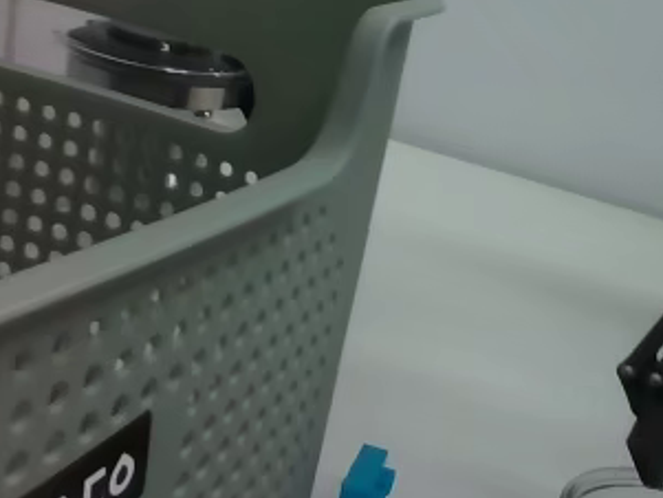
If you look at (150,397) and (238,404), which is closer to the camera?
(150,397)

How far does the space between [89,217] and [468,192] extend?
45.8 cm

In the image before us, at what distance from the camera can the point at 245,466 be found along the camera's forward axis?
0.349 m

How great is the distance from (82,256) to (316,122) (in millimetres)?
184

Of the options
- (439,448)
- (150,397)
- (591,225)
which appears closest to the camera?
(150,397)

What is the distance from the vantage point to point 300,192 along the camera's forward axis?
30.7 centimetres

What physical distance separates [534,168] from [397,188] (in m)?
0.125

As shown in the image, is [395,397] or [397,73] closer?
[397,73]

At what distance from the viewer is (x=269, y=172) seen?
0.438 meters

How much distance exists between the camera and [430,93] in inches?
38.52

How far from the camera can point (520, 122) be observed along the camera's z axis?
0.951m

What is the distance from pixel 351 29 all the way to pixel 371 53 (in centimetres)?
7.9

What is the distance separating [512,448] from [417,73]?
1.548 ft

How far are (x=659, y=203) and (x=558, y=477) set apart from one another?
41.6 centimetres

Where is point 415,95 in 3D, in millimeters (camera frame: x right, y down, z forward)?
(61, -113, 985)

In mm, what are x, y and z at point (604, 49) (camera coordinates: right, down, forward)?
(188, -138, 908)

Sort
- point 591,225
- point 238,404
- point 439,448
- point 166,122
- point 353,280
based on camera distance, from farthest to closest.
point 591,225 → point 439,448 → point 166,122 → point 353,280 → point 238,404

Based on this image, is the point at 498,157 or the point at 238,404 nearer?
the point at 238,404

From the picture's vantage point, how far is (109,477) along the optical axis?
11.07 inches

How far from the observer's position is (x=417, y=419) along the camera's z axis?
570 millimetres

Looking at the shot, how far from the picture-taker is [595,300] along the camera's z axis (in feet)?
2.426

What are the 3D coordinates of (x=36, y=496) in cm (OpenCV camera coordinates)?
(-5.4, 4.6, 25.9)

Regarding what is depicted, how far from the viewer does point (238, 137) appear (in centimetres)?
44.2
